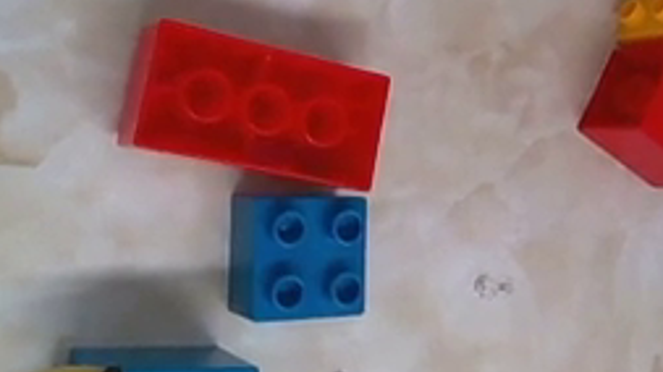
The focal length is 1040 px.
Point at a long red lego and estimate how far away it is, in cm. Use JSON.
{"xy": [218, 98], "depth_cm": 25.6}
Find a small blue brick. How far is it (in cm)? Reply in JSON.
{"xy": [300, 247], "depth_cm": 26.6}
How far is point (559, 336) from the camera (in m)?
0.33
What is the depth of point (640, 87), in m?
0.32
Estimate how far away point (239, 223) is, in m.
0.27
